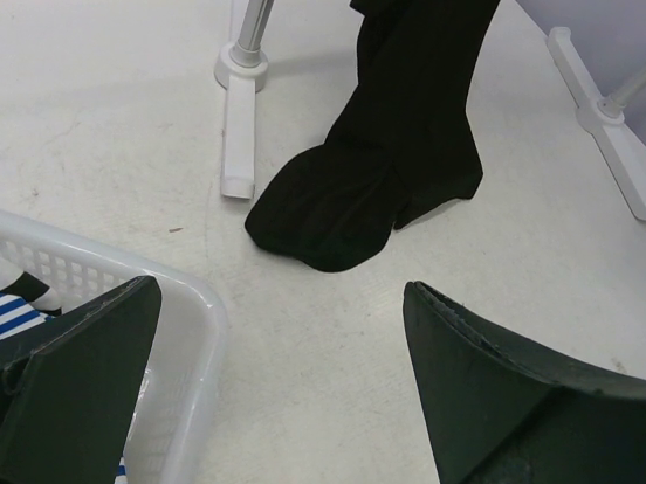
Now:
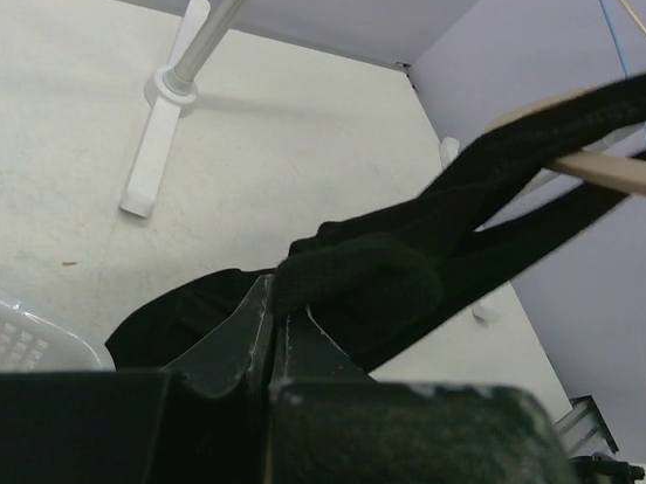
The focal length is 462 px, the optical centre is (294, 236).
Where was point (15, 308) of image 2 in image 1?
[125, 264]
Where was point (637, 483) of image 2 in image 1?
out of view
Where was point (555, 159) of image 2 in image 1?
moved
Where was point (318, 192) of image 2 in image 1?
hidden
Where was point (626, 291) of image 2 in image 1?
out of view
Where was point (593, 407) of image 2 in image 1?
out of view
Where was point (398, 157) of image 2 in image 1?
[499, 63]
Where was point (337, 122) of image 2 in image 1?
hidden
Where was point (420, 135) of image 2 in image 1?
[521, 34]
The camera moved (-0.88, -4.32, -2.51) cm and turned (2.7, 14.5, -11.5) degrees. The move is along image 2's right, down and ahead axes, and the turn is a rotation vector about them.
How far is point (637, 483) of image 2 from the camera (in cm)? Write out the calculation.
Match in image 1: out of view, so can't triangulate
Depth: about 46.9 cm
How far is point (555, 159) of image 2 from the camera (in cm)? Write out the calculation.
Match in image 1: it moved, so can't triangulate
Depth: about 15.5 cm
